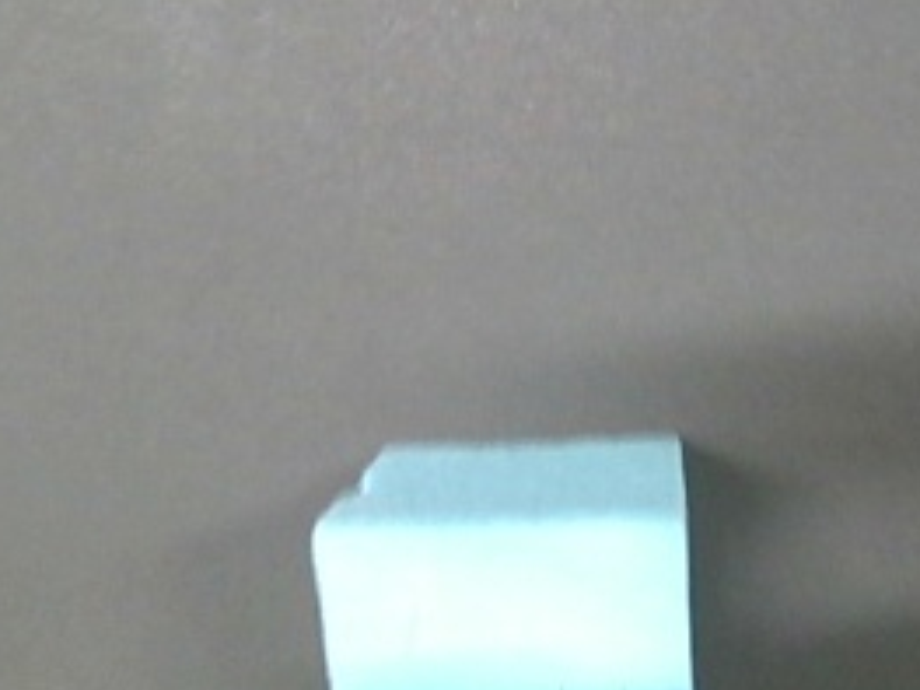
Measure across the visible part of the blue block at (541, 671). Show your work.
Actual size ≈ 5.5 cm
Opposite edges: (331, 684), (690, 663)
Size in the image = √((690 − 331)² + (684 − 663)²) = 360 px
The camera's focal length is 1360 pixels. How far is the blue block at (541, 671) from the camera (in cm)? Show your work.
Distance from the camera = focal length × actual size ÷ size in the image = 1360 × 5.5 ÷ 360 = 20.8 cm
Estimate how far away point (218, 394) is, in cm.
26.6
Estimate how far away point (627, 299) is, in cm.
26.0
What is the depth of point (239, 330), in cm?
26.4
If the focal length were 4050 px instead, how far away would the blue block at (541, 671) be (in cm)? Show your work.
Distance from the camera = focal length × actual size ÷ size in the image = 4050 × 5.5 ÷ 360 = 61.9 cm
